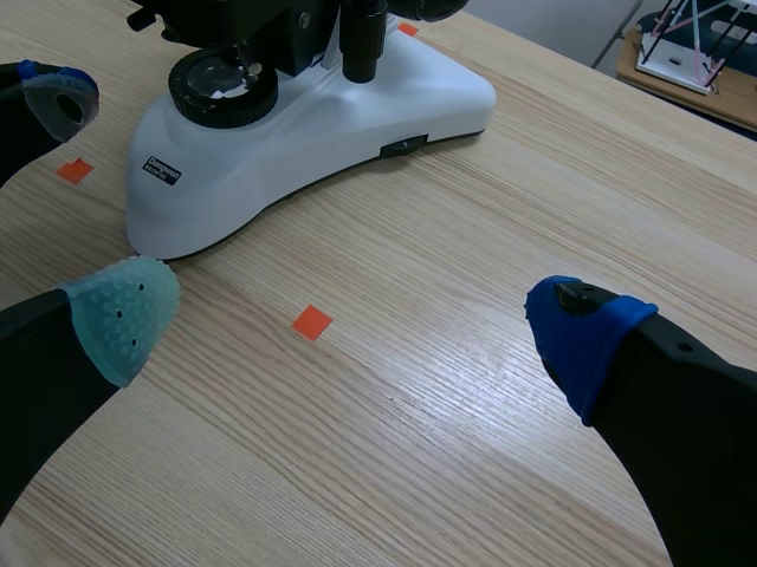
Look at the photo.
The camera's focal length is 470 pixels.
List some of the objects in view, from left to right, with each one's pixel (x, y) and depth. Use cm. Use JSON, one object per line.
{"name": "orange square sticker", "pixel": [75, 171], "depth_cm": 33.8}
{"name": "white microscope", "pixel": [278, 98], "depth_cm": 29.1}
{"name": "orange square sticker", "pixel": [311, 324], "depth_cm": 30.1}
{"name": "white wire-frame stand", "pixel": [694, 70], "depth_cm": 110.7}

